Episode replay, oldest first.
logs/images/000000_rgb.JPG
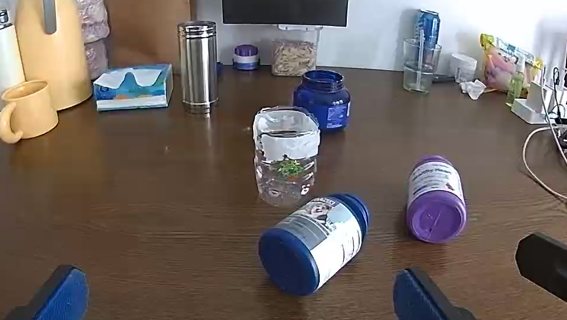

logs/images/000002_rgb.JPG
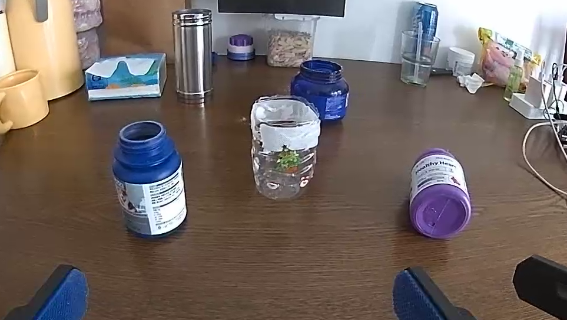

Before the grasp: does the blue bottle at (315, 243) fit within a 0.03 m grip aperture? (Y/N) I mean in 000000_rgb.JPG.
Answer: N
